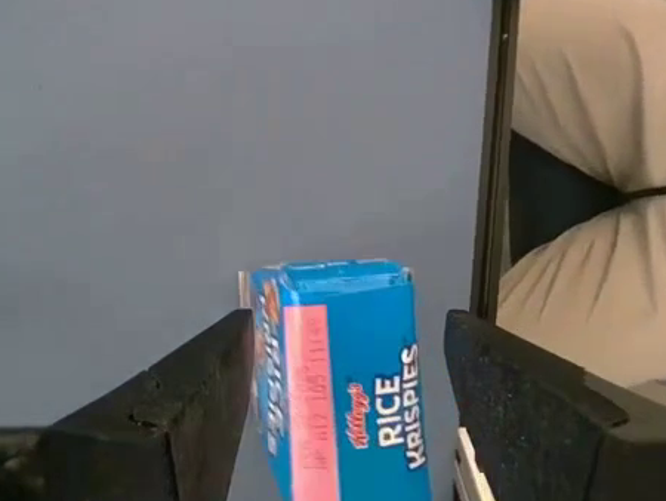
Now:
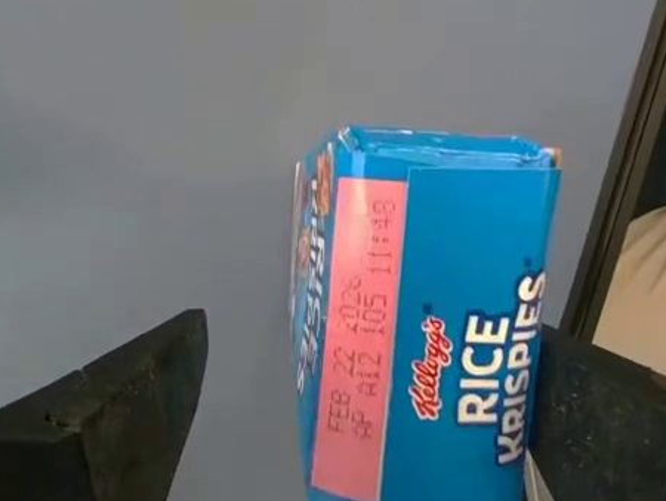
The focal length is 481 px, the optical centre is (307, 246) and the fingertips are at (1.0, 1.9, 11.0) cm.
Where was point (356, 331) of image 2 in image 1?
[308, 400]
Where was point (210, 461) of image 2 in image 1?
out of view
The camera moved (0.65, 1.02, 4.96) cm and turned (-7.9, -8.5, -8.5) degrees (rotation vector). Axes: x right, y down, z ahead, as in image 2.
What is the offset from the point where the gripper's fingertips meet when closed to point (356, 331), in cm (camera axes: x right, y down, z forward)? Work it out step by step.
In image 1: (308, 400)
Lens distortion: small
Without the rotation = (308, 400) rotated by (7.9, 8.5, 8.5) degrees = (361, 334)
Shift in x = 361 - 356 = 5 px, too small to triangulate
Depth: about 8.0 cm
Right of the camera = (x - centre x) * depth / focal length = (356 - 307) * 8.0 / 481 = 0.8 cm
Down from the camera = (y - centre y) * depth / focal length = (331 - 246) * 8.0 / 481 = 1.4 cm
Offset = (right, down, depth) - fingertips = (0.8, 1.4, 8.0) - (1.0, 1.9, 11.0) = (-0.2, -0.5, -3.0) cm
Between the fingers? maybe
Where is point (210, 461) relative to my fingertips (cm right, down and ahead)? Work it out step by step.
In image 1: out of view, so can't triangulate
Depth: about 22.6 cm
Right of the camera = (x - centre x) * depth / focal length = (210 - 307) * 22.6 / 481 = -4.6 cm
Down from the camera = (y - centre y) * depth / focal length = (461 - 246) * 22.6 / 481 = 10.1 cm
Offset = (right, down, depth) - fingertips = (-4.6, 10.1, 22.6) - (1.0, 1.9, 11.0) = (-5.6, 8.2, 11.6) cm
Between the fingers? no
